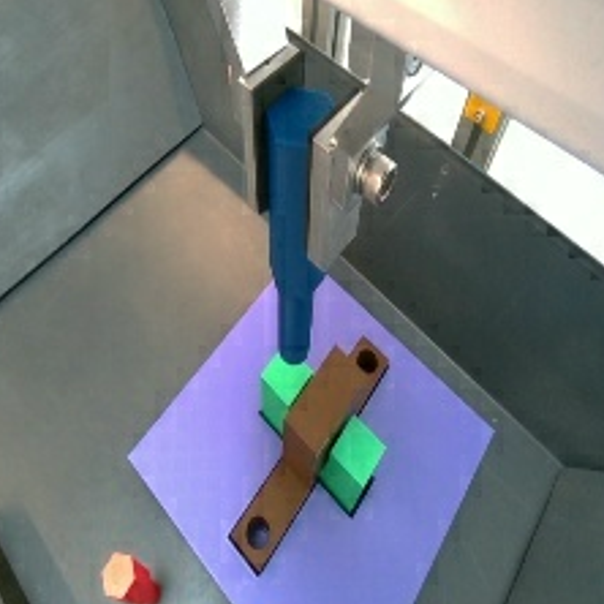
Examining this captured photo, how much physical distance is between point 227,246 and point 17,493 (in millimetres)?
292

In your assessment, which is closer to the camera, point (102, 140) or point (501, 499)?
point (501, 499)

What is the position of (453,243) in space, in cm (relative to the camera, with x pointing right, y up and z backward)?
(15.0, 4.4, -43.2)

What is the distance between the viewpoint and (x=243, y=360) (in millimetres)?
400

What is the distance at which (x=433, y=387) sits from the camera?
40.3cm

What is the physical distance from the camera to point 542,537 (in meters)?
0.40

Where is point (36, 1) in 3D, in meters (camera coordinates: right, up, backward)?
(-0.311, 0.265, -0.476)

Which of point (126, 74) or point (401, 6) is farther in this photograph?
point (126, 74)

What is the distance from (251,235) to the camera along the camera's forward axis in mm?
530

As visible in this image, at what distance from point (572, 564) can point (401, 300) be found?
0.24 meters

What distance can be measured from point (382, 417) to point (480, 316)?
13.9cm

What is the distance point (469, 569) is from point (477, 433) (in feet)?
0.31

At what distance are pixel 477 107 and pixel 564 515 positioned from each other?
0.30 meters

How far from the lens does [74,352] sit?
1.471 ft

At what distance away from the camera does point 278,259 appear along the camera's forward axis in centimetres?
15.7

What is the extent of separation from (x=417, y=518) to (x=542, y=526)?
140 millimetres

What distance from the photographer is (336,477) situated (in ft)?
1.09

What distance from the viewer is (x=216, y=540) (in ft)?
1.10

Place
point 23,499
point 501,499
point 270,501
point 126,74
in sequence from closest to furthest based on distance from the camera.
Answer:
point 270,501, point 23,499, point 501,499, point 126,74

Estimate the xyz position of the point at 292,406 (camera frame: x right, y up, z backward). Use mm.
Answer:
(-7, -56, -302)

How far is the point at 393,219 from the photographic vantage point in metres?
0.46

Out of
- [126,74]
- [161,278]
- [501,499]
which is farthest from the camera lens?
[126,74]
